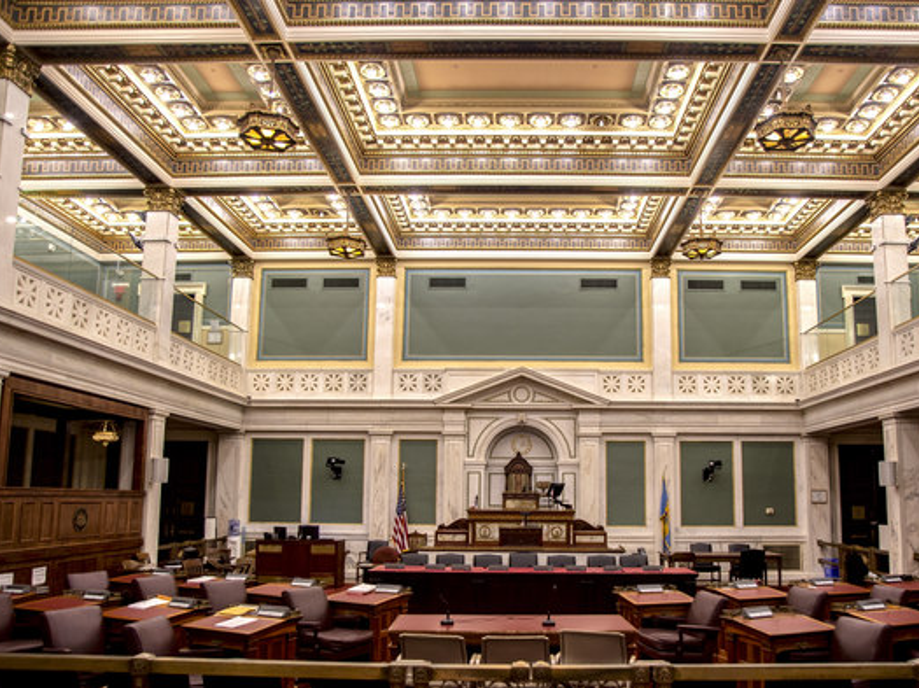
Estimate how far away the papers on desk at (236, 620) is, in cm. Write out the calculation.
Endpoints: (214, 626), (256, 617)
Actual size ≈ 38.3 cm
Size in the image = √((256 − 214)² + (626 − 617)²) = 43 px
Focal length ≈ 790 px
Depth = focal length × actual size ÷ size in the image = 790 × 38.3 ÷ 43 = 703.7 cm
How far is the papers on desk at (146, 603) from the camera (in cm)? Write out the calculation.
Endpoints: (129, 607), (169, 599)
Actual size ≈ 42.6 cm
Size in the image = √((169 − 129)² + (607 − 599)²) = 41 px
Depth = focal length × actual size ÷ size in the image = 790 × 42.6 ÷ 41 = 820.8 cm
